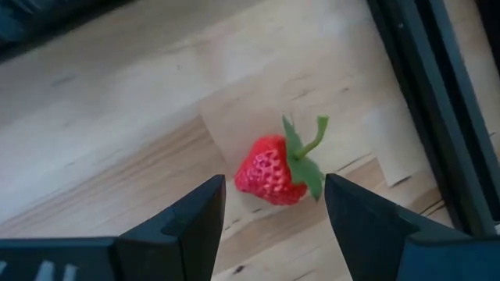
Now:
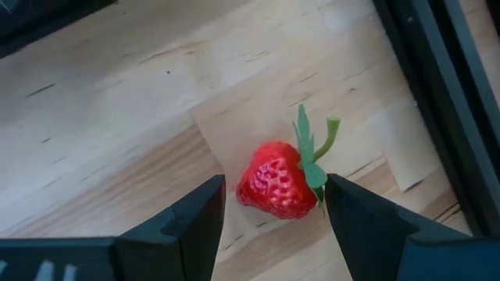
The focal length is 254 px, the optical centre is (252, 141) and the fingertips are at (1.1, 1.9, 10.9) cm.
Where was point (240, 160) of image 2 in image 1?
[241, 149]
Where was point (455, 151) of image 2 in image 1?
[440, 152]
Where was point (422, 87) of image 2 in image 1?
[412, 90]
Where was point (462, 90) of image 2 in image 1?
[447, 95]
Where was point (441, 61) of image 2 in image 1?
[428, 66]
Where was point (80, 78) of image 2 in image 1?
[97, 71]
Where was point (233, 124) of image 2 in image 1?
[236, 116]
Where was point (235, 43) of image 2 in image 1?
[241, 42]
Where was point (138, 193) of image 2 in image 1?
[147, 176]
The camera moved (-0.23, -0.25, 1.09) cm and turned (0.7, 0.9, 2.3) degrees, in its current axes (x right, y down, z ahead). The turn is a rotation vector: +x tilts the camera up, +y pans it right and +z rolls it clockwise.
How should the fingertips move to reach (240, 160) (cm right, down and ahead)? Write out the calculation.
In image 1: (241, 149)
Lens distortion: small
With the camera's turn undone = (241, 149) rotated by (-0.7, -0.9, -2.3) degrees = (237, 153)
Shift in y = 153 − 160 = -7 px, too small to triangulate
Depth ≈ 12.0 cm
Right of the camera = (x − centre x) × depth / focal length = (240 − 252) × 12.0 / 254 = -0.6 cm
Down from the camera = (y − centre y) × depth / focal length = (160 − 141) × 12.0 / 254 = 0.9 cm
From the fingertips = (right, down, depth) − fingertips = (-0.6, 0.9, 12.0) − (1.1, 1.9, 10.9) = (-1.7, -1.0, 1.1) cm
Between the fingers? maybe
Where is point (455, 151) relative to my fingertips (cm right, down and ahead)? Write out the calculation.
In image 1: (440, 152)
Lens distortion: small
With the camera's turn undone = (440, 152) rotated by (-0.7, -0.9, -2.3) degrees = (434, 148)
Shift in x = 434 − 455 = -21 px
Pixels from centre = 434 − 252 = 182 px
Depth = (focal length × move right − pixels from centre × move ahead) / shift = (254 × (-0.23) − 182 × 1.09) / (-21) = (-58.42 − 198.38) / (-21) = -256.8 / (-21) = 12.2 cm
Right of the camera ≈ 9.9 cm
Down from the camera ≈ 0.5 cm
From the fingertips = (right, down, depth) − fingertips = (9.9, 0.5, 12.2) − (1.1, 1.9, 10.9) = (8.8, -1.4, 1.3) cm
Between the fingers? no
